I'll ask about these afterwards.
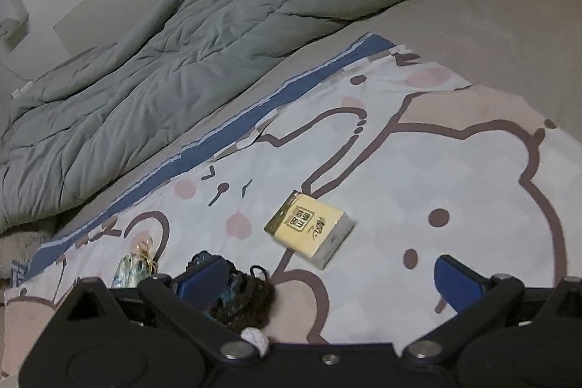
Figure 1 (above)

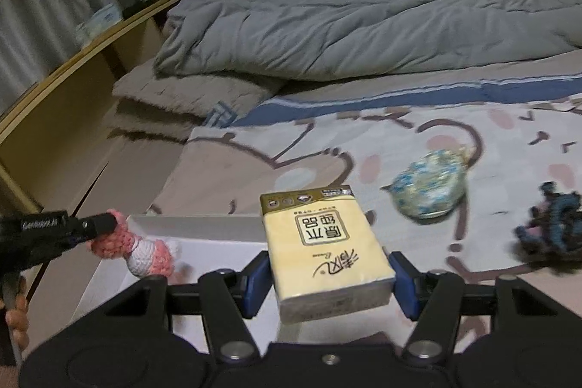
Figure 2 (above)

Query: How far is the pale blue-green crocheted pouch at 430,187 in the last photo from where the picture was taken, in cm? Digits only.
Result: 33.6
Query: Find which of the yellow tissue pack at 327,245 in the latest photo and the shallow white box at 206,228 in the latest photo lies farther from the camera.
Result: shallow white box
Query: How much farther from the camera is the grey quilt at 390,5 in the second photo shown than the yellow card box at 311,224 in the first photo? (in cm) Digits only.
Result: 33.6
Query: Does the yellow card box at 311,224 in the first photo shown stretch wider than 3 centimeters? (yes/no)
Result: yes
